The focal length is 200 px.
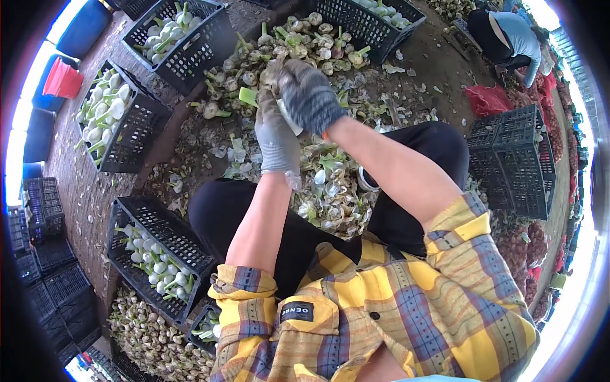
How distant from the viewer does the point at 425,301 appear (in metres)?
0.155

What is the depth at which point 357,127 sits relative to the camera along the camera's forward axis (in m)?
0.225

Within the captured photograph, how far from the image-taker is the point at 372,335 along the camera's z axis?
0.168 m

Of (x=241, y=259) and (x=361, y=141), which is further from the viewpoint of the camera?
(x=241, y=259)

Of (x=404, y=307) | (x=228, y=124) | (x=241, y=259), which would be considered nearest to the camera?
(x=404, y=307)

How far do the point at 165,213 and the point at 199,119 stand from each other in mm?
419

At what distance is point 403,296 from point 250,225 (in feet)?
0.729

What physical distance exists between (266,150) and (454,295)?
11.45 inches

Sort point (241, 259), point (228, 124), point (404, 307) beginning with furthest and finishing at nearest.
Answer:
point (228, 124) > point (241, 259) > point (404, 307)

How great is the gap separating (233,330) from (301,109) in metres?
0.282

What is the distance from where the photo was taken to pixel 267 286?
0.255m

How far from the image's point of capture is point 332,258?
365 millimetres

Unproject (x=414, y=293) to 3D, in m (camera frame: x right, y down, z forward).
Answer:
(0.123, 0.119, 0.176)

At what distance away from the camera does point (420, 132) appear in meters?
0.281

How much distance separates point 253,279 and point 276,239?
0.073m

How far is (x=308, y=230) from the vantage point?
0.387 metres

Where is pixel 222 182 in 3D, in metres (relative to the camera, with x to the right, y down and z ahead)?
(-0.139, -0.011, 0.304)

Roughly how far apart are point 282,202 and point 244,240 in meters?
0.078

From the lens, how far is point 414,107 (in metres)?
0.724

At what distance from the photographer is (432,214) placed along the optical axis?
8.87 inches

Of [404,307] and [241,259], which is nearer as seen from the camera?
[404,307]

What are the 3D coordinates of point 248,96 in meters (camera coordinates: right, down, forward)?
(-0.085, -0.135, 0.254)
